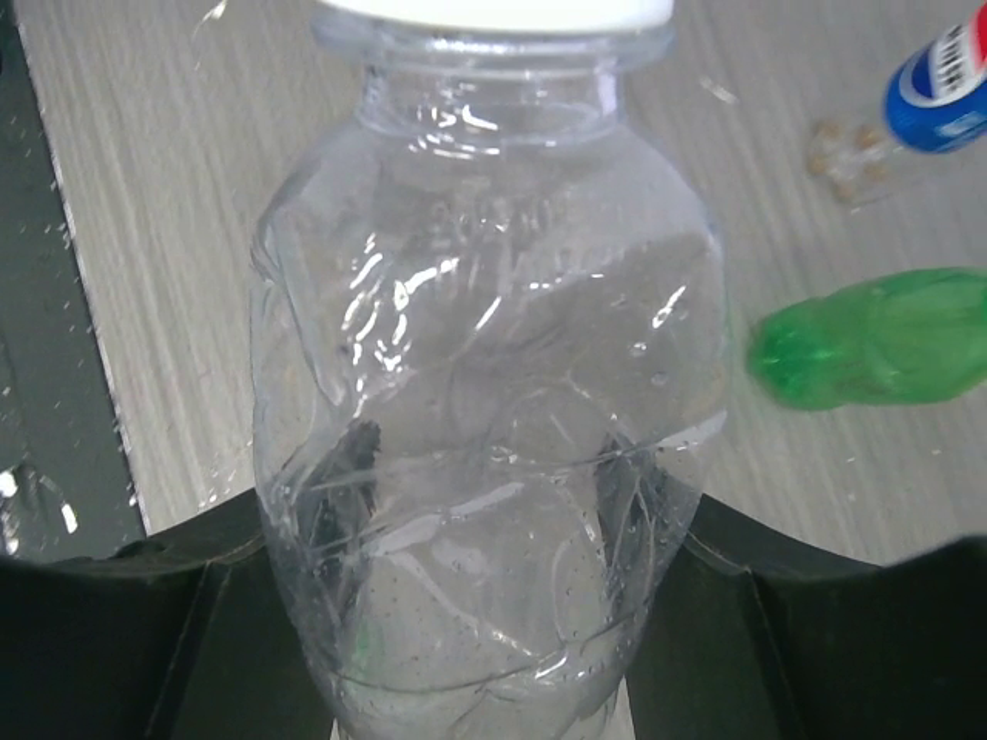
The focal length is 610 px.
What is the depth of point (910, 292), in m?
0.244
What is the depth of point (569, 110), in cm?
34.7
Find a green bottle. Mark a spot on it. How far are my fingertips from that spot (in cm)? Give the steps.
Where the fingertips would meet: pixel (484, 442), depth ≈ 14.9 cm
Green bottle: pixel (899, 338), depth ≈ 24.1 cm
Ahead = object depth - fingertip depth = 24.1 - 14.9 = 9.2 cm
Right of the fingertips ≈ 16.6 cm
Down from the fingertips ≈ -3.0 cm
Total distance = sqrt(ahead^2 + right^2 + down^2) = sqrt(9.2^2 + 16.6^2 + (-3.0)^2) = 19.2 cm
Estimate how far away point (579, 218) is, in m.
0.345
